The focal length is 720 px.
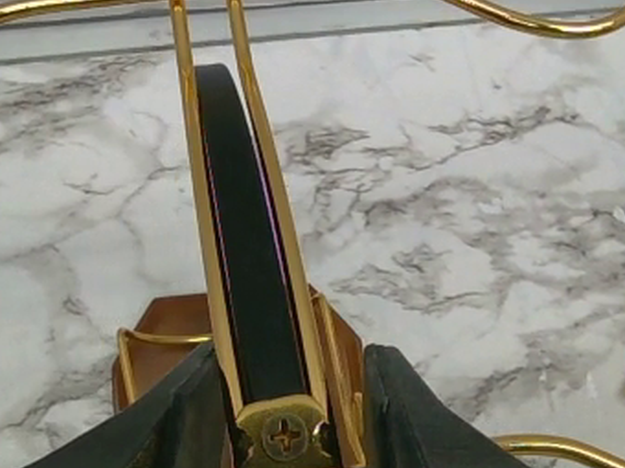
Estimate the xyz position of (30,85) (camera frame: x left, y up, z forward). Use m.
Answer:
(0.172, 0.090, 0.446)

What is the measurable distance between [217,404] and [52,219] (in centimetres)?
32.2

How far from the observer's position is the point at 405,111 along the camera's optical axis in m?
0.464

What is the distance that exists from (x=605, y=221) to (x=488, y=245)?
81 millimetres

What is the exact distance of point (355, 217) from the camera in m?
0.439

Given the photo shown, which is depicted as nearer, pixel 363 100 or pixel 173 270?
pixel 173 270

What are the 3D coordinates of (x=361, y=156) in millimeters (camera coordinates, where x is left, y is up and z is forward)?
(-30, 48, 452)

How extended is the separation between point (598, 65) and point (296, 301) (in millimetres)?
420

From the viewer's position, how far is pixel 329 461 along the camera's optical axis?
0.123m

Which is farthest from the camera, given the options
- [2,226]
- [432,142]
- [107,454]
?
[432,142]

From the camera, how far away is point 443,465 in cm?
8.2

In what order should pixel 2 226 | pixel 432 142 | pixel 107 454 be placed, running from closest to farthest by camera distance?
pixel 107 454 < pixel 2 226 < pixel 432 142

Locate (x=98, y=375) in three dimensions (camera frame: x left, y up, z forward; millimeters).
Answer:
(119, -79, 399)

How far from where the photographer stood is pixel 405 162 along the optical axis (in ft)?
1.487

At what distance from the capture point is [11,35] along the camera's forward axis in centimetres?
45.8

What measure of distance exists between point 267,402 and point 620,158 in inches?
16.13

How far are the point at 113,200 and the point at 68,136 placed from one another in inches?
1.94

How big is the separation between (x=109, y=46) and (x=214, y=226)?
350 millimetres

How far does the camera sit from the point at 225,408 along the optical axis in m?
0.129

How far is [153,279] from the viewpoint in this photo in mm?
417

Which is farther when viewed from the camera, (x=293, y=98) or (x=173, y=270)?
(x=293, y=98)

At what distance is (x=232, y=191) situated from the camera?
157mm
